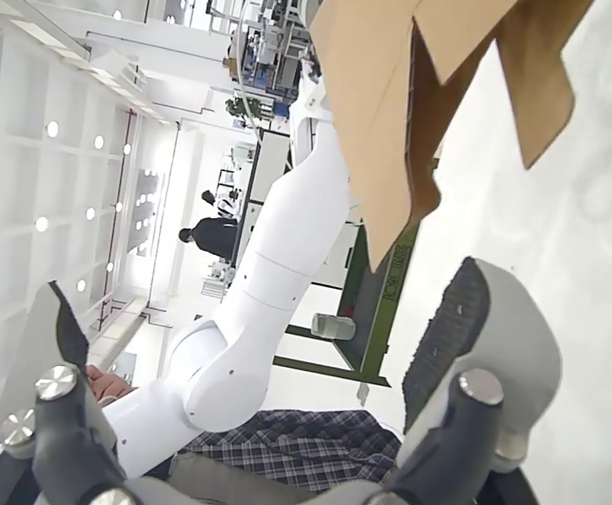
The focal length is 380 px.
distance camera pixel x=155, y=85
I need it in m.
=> 6.62m
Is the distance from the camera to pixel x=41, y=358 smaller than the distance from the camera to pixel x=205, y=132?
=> yes
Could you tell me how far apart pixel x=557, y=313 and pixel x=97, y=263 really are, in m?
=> 7.46m
